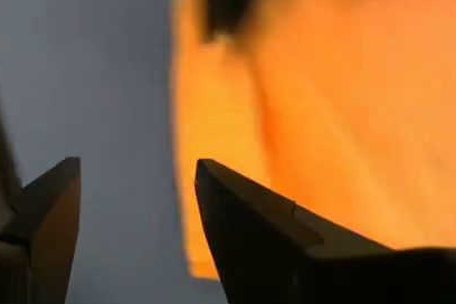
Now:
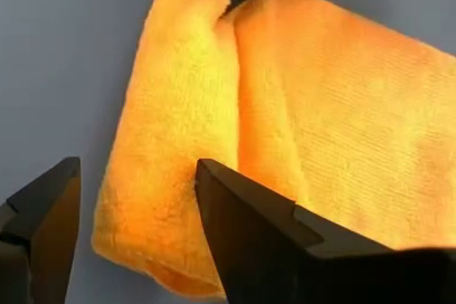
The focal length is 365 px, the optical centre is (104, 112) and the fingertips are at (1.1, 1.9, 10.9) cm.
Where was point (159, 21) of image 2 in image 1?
[180, 77]
